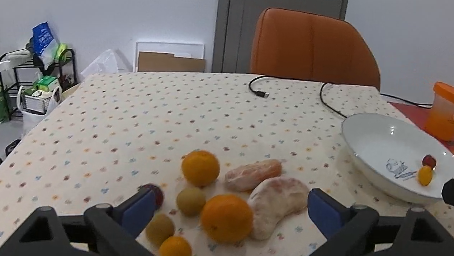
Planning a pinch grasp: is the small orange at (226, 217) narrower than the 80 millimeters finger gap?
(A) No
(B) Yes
(B)
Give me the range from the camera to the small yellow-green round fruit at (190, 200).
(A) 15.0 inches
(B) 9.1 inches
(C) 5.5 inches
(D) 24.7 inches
(B)
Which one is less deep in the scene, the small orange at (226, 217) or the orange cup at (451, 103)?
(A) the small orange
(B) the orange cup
(A)
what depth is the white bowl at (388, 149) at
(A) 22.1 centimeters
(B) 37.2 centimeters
(B)
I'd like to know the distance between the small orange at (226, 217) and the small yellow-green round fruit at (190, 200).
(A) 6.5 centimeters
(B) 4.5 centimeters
(B)
